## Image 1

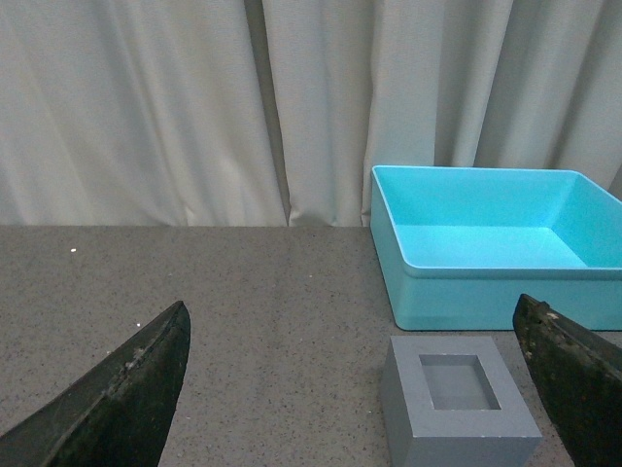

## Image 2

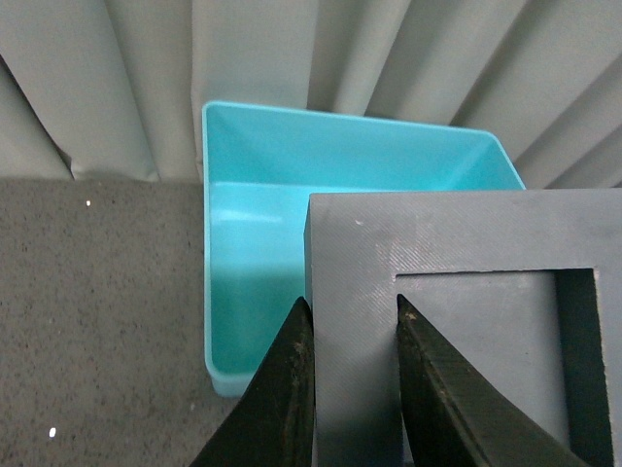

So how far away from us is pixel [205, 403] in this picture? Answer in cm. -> Approximately 30.2 centimetres.
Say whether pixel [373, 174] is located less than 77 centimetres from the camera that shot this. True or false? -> True.
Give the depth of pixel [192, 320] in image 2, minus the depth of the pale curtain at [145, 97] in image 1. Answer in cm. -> -17.4 centimetres.
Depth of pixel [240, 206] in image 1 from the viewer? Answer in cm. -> Approximately 60.5 centimetres.
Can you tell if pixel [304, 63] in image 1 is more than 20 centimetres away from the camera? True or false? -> True.
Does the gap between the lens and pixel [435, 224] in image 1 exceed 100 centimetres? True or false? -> False.
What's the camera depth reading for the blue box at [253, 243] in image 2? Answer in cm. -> Approximately 39.1 centimetres.
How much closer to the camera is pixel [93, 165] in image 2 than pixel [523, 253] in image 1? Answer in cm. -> 22.5 centimetres.
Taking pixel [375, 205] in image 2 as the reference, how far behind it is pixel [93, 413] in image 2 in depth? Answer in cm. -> Approximately 18.6 centimetres.
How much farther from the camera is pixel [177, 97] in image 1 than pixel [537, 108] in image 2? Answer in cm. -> 7.9 centimetres.
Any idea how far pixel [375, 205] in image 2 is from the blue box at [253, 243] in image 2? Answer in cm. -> Approximately 30.7 centimetres.
